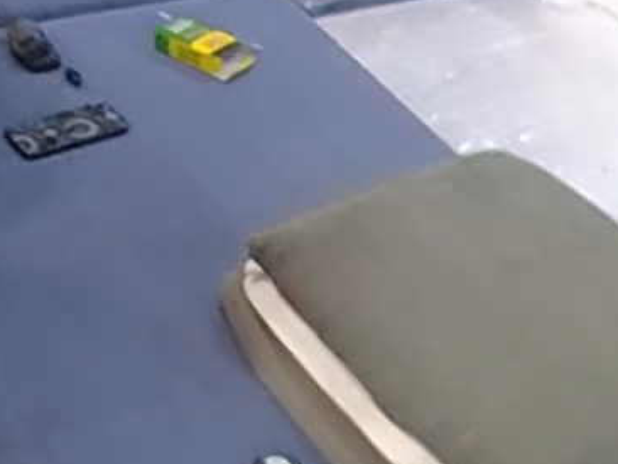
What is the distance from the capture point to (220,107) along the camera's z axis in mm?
1696

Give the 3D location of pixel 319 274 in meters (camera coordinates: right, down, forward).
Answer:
(0.011, 0.046, 1.165)

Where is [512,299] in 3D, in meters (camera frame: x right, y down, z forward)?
(0.206, 0.070, 1.127)

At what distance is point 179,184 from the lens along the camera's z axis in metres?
1.53

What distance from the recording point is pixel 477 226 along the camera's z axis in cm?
120.2

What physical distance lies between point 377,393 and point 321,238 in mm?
206

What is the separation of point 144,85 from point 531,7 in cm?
110.9

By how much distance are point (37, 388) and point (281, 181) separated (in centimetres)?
56.9

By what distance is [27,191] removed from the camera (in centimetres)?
143.1

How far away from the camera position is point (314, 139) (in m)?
1.68

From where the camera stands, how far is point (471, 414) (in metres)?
1.04

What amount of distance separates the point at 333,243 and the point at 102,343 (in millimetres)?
277

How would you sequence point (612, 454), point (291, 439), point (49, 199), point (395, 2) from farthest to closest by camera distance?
1. point (395, 2)
2. point (49, 199)
3. point (291, 439)
4. point (612, 454)

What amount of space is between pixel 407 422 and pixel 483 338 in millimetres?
116

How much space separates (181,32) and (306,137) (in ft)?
0.94

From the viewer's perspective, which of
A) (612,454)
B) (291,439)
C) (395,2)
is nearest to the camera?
(612,454)

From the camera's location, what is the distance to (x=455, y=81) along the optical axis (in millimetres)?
2131

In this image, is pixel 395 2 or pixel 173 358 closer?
pixel 173 358

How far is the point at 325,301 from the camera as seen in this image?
1.14 metres

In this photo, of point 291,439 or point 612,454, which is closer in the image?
point 612,454

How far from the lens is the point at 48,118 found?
1558mm

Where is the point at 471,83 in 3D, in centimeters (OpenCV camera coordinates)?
(31.0, -28.4, 214.2)

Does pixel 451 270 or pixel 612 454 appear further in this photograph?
pixel 451 270
